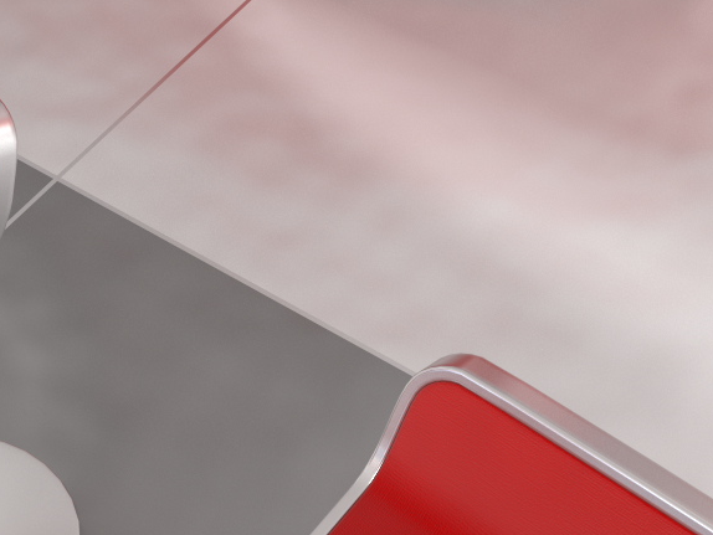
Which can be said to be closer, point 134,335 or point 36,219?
point 134,335

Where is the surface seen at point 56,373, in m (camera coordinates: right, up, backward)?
(-0.51, -0.18, -1.87)

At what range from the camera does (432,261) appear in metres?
2.03

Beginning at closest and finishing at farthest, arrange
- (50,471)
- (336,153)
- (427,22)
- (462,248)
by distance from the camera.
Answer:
(50,471)
(462,248)
(336,153)
(427,22)

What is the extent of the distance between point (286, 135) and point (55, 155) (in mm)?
458

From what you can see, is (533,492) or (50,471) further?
(50,471)

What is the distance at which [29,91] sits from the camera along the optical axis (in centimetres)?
228

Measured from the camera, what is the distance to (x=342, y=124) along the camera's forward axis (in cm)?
224

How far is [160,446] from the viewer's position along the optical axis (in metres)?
1.79

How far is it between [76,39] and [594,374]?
4.29 ft

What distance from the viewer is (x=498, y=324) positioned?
195 cm

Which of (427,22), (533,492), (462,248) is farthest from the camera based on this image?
(427,22)

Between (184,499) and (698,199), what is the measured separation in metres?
1.13

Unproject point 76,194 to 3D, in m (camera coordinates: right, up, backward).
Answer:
(-0.54, 0.14, -2.12)

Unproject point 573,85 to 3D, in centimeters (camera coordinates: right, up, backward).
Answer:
(45, 38, -232)

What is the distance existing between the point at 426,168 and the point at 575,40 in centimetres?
50

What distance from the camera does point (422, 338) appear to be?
1.93 meters

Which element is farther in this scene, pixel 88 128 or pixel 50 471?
pixel 88 128

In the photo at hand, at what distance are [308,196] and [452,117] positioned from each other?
0.36 m

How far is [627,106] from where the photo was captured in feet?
7.51

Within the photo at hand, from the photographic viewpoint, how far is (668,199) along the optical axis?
2.14 metres

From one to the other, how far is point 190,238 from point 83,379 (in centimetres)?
35

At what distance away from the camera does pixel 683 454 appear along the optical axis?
1.80 meters
